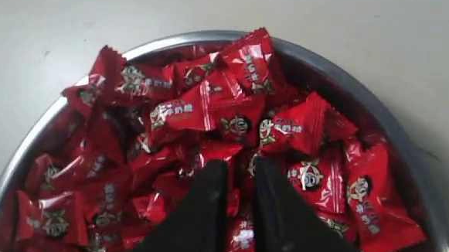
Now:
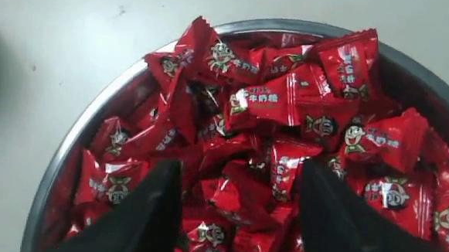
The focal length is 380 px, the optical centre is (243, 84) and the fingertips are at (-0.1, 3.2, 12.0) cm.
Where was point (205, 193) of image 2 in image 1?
[138, 210]
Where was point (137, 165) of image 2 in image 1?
[71, 196]
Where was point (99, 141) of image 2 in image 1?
[33, 180]
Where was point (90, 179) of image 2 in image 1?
[27, 217]
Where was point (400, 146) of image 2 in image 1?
[303, 130]
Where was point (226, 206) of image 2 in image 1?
[159, 218]
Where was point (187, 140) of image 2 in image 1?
[116, 163]
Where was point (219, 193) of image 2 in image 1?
[151, 207]
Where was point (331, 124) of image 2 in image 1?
[245, 122]
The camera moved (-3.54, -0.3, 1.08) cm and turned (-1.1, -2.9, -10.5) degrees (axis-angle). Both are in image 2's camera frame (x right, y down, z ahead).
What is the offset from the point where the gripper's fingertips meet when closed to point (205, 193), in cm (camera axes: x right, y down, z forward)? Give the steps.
Same point in image 1: (138, 210)
Lens distortion: small
Corrected for the turn = (138, 210) rotated by (1.1, 2.9, 10.5) degrees = (139, 181)
Disparity in x = 139 − 205 = -66 px
Pixels from centre = 139 − 243 = -104 px
Depth = (focal length × move right − pixels from centre × move ahead) ÷ disparity = (380 × (-3.54) − (-104) × 1.08) ÷ (-66) = (-1345.2 − (-112.32)) ÷ (-66) = -1232.88 ÷ (-66) = 18.7 cm
Right of the camera = (x − centre x) × depth ÷ focal length = (205 − 243) × 18.7 ÷ 380 = -1.9 cm
Down from the camera = (y − centre y) × depth ÷ focal length = (193 − 84) × 18.7 ÷ 380 = 5.4 cm
From the fingertips = (right, down, depth) − fingertips = (-1.9, 5.4, 18.7) − (-0.1, 3.2, 12.0) = (-1.8, 2.2, 6.7) cm
Would closing now pinch that exact spot? no
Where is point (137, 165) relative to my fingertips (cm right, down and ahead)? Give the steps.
Same point in image 1: (71, 196)
Lens distortion: small
Corrected for the turn = (71, 196) rotated by (1.1, 2.9, 10.5) degrees = (78, 155)
Disparity in x = 78 − 137 = -59 px
Pixels from centre = 78 − 243 = -165 px
Depth = (focal length × move right − pixels from centre × move ahead) ÷ disparity = (380 × (-3.54) − (-165) × 1.08) ÷ (-59) = (-1345.2 − (-178.2)) ÷ (-59) = -1167 ÷ (-59) = 19.8 cm
Right of the camera = (x − centre x) × depth ÷ focal length = (137 − 243) × 19.8 ÷ 380 = -5.5 cm
Down from the camera = (y − centre y) × depth ÷ focal length = (165 − 84) × 19.8 ÷ 380 = 4.2 cm
From the fingertips = (right, down, depth) − fingertips = (-5.5, 4.2, 19.8) − (-0.1, 3.2, 12.0) = (-5.4, 1.0, 7.8) cm
Would closing now pinch that exact spot? no
